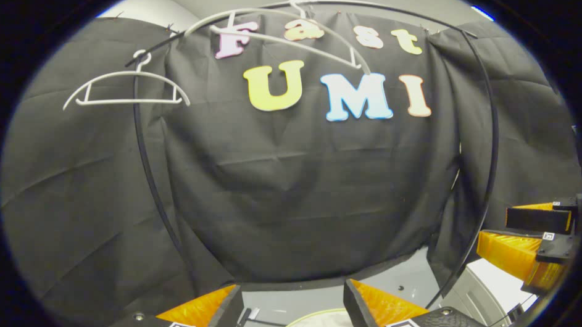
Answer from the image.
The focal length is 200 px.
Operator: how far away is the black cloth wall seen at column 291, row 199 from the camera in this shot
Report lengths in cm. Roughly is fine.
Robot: 99
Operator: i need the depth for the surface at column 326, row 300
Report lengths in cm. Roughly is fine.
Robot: 95
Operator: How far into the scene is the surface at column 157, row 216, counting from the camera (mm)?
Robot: 828
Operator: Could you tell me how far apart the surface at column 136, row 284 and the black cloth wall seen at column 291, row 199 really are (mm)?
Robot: 992
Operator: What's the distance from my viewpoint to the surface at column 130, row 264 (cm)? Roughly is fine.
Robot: 59
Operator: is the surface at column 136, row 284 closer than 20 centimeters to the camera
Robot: nope
